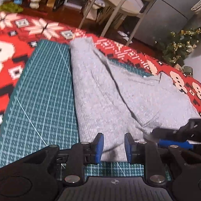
**Find the distance between the grey knit garment @ <115, 91> and the camera. I need it in m. A rough figure will do. Just the number.**
0.25

**Camera-to-grey fridge @ <170, 6> range (m)? A rough figure will do. Just the number.**
1.18

**Find the depth of the green cutting mat @ <42, 103>. I need it in m. A rough figure will do. Just the number.**
0.20

**Is the spot at pixel <128, 108> at a shallower depth than the spot at pixel <77, 173>? True or false?**
False.

**Which is the more faraway one, the spot at pixel <87, 90> or the small tinsel tree @ <179, 45>?**
small tinsel tree @ <179, 45>

